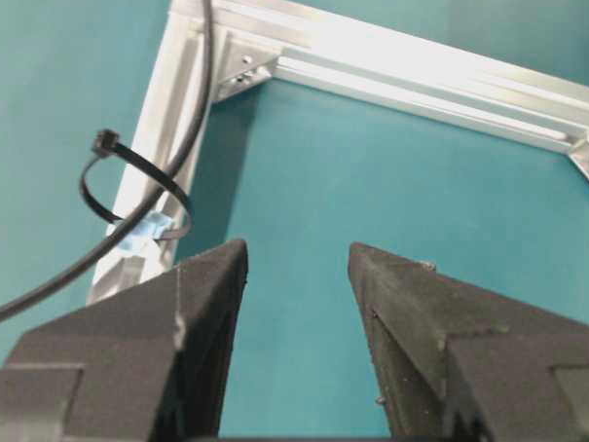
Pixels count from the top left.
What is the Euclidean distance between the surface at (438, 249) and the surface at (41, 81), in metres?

0.220 m

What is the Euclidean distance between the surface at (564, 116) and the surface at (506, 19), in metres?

0.094 m

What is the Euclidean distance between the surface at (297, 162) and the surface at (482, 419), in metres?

0.273 m

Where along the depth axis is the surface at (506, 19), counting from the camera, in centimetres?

41.6 cm

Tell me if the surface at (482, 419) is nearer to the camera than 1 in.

No

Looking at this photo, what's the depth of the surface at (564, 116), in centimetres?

35.7 cm

